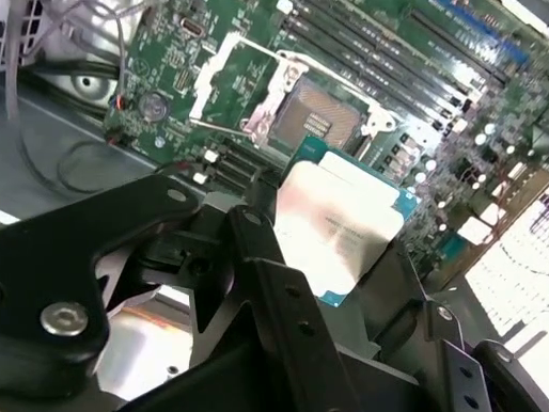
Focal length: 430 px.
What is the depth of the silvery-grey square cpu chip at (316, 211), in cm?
14.8
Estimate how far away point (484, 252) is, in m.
0.359
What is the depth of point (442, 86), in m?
0.314
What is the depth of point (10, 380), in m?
0.061
